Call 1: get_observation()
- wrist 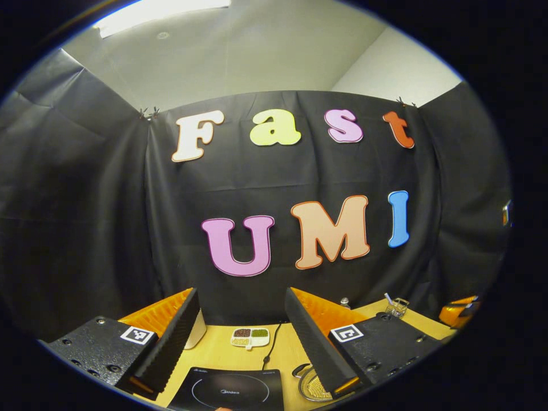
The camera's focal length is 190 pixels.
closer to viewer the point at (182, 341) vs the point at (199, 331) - The point at (182, 341).
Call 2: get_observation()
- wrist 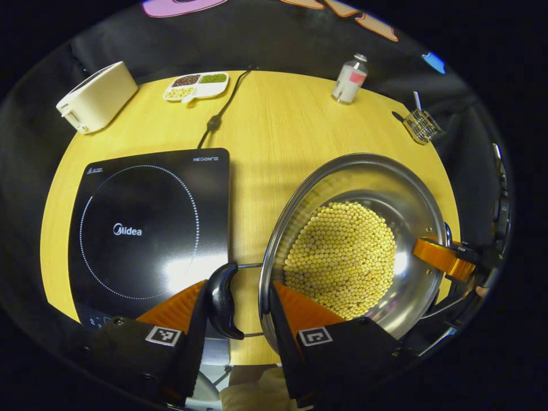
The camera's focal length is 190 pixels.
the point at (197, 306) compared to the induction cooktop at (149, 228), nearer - The point at (197, 306).
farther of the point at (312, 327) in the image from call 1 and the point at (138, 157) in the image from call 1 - The point at (138, 157) in the image from call 1.
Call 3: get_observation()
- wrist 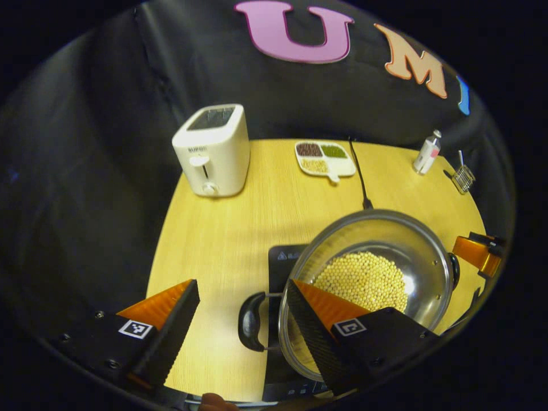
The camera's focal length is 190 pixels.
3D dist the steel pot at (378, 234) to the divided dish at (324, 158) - 29.8 centimeters.
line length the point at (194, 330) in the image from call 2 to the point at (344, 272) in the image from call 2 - 20.0 centimeters.
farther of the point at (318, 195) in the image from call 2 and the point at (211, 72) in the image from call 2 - The point at (211, 72) in the image from call 2.
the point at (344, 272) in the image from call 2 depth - 21.5 centimeters.
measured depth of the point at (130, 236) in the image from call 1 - 58.7 centimeters.
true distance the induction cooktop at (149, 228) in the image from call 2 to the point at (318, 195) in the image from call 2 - 20.4 centimeters.
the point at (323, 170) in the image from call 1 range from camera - 78.5 centimeters.
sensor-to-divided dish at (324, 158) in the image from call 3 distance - 48.5 centimeters.
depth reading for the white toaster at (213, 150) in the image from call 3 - 29.2 centimeters.
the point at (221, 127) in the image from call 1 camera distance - 82.8 centimeters.
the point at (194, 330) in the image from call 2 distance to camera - 6.9 centimeters.
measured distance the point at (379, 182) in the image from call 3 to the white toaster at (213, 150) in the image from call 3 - 45.0 centimeters.
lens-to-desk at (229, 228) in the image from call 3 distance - 35.7 centimeters.
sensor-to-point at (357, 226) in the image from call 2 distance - 23.5 centimeters.
